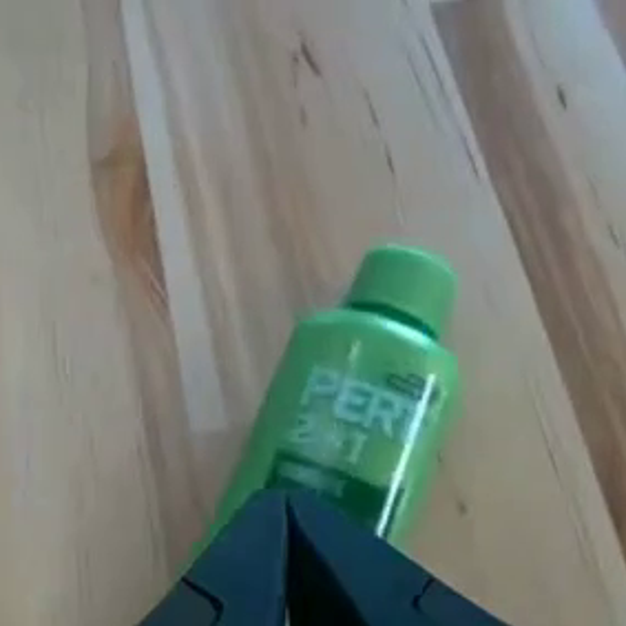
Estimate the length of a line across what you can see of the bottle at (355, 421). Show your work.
Real size ~ 3.6 cm
Edges: (273, 385), (435, 457)
Size in the image = sqrt((435 - 273)**2 + (457 - 385)**2) = 177 px
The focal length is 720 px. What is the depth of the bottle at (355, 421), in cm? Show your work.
Distance = focal length * real size / size in the image = 720 * 3.6 / 177 = 14.6 cm
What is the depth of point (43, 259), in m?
0.185
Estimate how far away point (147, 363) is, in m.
0.173
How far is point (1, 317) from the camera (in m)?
0.181
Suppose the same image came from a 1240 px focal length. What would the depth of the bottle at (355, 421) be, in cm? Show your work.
Distance = focal length * real size / size in the image = 1240 * 3.6 / 177 = 25.2 cm
